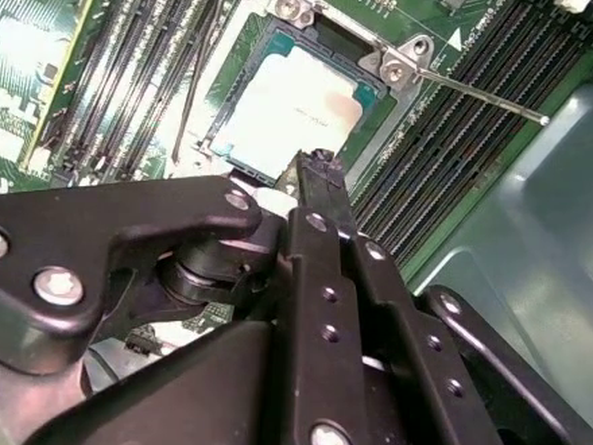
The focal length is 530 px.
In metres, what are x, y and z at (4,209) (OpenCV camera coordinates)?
(-0.043, -0.002, 0.076)

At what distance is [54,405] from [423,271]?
20.3 centimetres

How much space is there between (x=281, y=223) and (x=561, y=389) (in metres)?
0.102

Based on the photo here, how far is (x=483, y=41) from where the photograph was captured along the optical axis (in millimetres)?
199

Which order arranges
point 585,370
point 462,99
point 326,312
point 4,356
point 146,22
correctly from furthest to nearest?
point 462,99 > point 146,22 > point 585,370 > point 326,312 > point 4,356

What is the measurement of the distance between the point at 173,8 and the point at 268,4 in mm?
34

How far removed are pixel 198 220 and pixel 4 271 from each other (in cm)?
4.0

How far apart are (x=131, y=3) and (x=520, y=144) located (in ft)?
0.529

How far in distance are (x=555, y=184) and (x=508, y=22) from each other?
2.49 inches

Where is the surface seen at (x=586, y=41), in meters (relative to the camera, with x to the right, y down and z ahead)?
(0.105, -0.066, 0.197)

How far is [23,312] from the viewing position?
0.206ft

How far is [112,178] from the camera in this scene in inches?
8.33

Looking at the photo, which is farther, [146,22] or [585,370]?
[146,22]

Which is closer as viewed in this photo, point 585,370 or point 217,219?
point 217,219

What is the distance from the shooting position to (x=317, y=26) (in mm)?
192

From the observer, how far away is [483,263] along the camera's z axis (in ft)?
0.720

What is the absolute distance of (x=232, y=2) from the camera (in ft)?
0.614

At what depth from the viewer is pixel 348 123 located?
20.5 cm

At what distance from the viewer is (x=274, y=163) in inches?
8.34

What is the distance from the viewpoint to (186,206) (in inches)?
4.03

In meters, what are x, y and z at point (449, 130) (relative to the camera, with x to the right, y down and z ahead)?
(0.061, -0.037, 0.215)

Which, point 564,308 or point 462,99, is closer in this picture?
point 564,308

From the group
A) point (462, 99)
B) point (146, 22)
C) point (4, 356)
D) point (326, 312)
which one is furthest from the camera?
point (462, 99)
